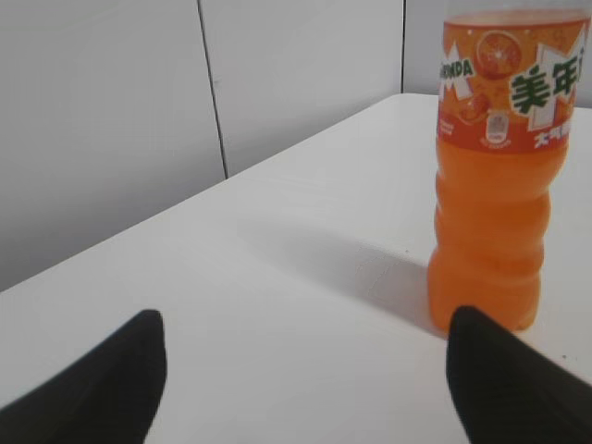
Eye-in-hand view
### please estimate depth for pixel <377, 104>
about 74.6 cm

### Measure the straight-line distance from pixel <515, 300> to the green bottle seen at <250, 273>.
green bottle not found

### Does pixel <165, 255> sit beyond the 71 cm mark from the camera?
no

